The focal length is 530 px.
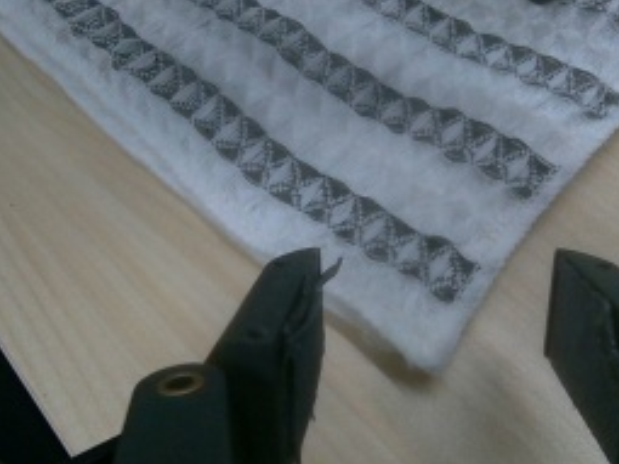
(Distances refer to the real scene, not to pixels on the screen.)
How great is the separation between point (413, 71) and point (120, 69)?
0.094m

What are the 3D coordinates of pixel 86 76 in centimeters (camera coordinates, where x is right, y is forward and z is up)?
(-7.0, 18.2, 4.9)

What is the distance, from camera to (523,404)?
0.116 metres

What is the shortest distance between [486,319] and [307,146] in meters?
0.071

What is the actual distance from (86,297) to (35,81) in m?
0.083

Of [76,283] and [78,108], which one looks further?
[78,108]

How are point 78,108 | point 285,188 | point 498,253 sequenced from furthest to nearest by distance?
point 78,108
point 285,188
point 498,253

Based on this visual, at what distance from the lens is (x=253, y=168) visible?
0.510 feet

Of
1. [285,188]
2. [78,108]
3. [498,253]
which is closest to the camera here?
[498,253]

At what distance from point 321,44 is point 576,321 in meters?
0.128

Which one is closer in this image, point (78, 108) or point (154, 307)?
point (154, 307)

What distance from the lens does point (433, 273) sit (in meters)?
0.131

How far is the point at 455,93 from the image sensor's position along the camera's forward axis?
0.522 feet

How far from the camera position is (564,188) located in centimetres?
14.0

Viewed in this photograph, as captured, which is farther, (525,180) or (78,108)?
(78,108)

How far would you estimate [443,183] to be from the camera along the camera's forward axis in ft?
0.472

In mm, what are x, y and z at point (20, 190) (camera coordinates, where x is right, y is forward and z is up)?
(-81, 164, 12)

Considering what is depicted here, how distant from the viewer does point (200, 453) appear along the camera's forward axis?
0.055m

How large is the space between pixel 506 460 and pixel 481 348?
0.085 feet

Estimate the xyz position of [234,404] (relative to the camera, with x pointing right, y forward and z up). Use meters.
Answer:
(-0.009, 0.069, -0.022)

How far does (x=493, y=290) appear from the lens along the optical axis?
0.130 meters

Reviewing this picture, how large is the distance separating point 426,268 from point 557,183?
4.4 cm

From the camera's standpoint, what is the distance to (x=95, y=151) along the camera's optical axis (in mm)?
168
